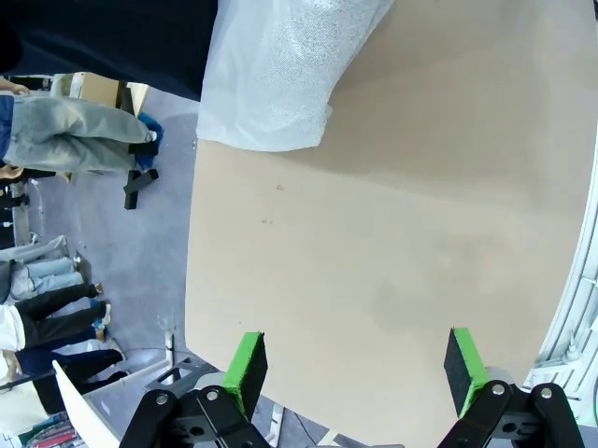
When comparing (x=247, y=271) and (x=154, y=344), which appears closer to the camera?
(x=247, y=271)

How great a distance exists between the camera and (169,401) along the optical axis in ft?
0.292

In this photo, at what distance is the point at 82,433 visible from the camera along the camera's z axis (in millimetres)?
1490

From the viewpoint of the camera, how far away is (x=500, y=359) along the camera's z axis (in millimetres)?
350

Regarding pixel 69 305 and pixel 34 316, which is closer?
pixel 34 316

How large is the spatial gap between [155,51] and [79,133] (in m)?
1.563

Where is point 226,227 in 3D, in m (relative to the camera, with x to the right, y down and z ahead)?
(-0.119, -0.003, 0.550)

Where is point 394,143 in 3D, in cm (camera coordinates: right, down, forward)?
(11.7, -10.4, 39.0)

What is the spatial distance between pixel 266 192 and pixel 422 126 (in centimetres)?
24.3

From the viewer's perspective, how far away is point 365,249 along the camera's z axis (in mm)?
430

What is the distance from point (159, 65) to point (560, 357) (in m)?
0.831

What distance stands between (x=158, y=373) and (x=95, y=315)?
0.822 meters

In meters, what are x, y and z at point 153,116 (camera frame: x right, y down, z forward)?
(-0.935, -0.729, 1.967)

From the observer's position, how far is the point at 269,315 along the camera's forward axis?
53.0 cm

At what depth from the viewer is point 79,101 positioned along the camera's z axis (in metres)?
1.558

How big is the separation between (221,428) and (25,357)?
9.920ft

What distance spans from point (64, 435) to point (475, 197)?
5.125 meters

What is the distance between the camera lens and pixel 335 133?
1.407ft

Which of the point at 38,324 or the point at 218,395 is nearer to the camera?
the point at 218,395

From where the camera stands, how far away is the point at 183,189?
73.80 inches

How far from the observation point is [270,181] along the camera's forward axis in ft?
1.614

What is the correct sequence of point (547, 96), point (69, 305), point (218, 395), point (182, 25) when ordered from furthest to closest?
point (69, 305)
point (182, 25)
point (547, 96)
point (218, 395)

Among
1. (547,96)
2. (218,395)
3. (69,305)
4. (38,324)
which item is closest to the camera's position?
(218,395)
